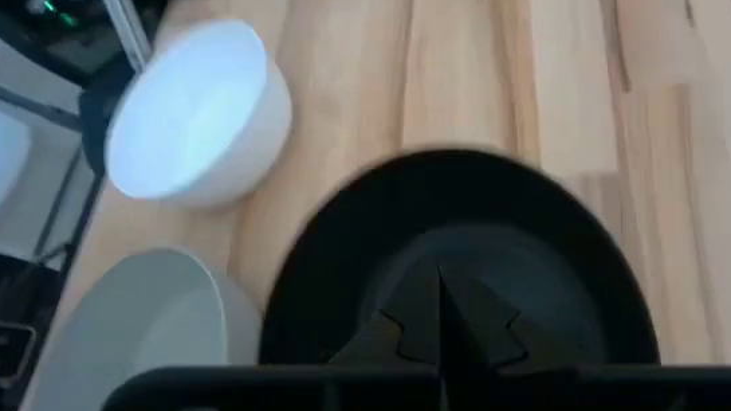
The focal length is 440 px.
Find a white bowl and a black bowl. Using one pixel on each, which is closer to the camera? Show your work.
White bowl: at (203, 117), depth: about 39.3 cm
Black bowl: at (459, 204), depth: about 20.1 cm
Comparison: 20.1 < 39.3
Answer: black bowl
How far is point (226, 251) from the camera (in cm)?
33.4
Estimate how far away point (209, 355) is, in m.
0.30
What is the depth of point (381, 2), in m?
0.38
